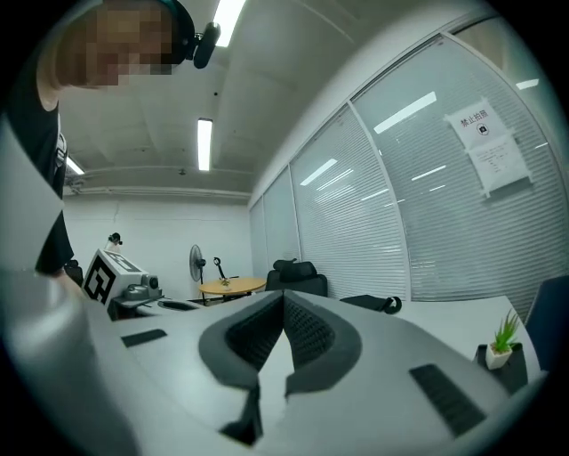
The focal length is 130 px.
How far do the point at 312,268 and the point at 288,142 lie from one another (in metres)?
1.73

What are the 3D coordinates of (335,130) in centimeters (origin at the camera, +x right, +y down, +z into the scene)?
(48.3, -90.7, 107.3)

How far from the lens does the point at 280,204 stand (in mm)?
2006

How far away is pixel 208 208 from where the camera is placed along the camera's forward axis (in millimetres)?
3200

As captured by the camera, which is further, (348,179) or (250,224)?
(250,224)

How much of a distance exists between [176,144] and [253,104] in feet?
6.60

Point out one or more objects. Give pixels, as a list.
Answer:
- potted plant [503,343]

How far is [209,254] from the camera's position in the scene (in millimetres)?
2964

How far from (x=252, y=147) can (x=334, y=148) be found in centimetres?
234.0

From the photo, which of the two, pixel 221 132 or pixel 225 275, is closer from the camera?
pixel 221 132

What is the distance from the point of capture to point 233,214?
341.5cm

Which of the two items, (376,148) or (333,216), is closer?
(376,148)

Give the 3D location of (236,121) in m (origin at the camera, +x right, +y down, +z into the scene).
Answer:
(-0.933, -2.003, 2.112)

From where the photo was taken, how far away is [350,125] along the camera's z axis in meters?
0.92

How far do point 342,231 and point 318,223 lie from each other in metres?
0.29

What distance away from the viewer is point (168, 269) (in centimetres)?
250.2

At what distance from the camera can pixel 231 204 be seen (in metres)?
3.46

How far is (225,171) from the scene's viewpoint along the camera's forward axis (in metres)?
2.84
